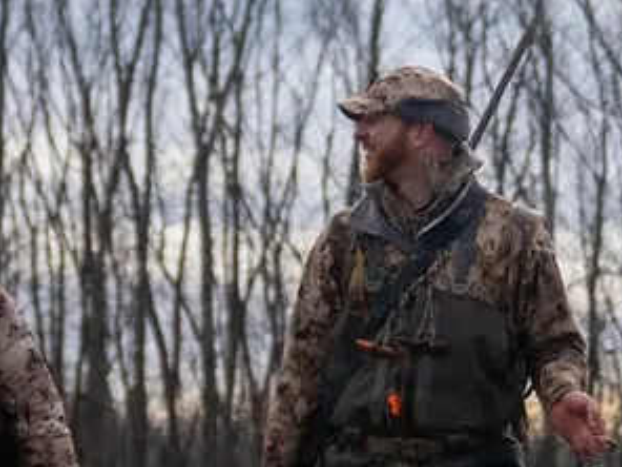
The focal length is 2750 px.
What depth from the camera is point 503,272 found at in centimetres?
759

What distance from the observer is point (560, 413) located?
737cm

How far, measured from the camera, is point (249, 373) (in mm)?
31941

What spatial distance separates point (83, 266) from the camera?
31926mm

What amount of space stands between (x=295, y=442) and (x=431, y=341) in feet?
1.96

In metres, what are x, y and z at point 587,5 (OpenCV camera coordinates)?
(3.11, -2.57, 30.96)

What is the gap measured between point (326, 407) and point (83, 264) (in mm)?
24274

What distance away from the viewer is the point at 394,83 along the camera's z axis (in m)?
7.71

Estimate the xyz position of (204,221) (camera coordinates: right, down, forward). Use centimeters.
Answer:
(-118, -13, 3079)

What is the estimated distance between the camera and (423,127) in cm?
771

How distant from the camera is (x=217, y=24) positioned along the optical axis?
31.9m

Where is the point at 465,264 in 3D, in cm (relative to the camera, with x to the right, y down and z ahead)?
(42, 8, 754)

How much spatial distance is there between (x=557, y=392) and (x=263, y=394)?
24.8 metres

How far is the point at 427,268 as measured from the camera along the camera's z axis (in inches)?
296

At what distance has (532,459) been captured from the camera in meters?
36.1

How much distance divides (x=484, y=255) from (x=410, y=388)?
453 mm

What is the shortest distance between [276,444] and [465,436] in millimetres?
615
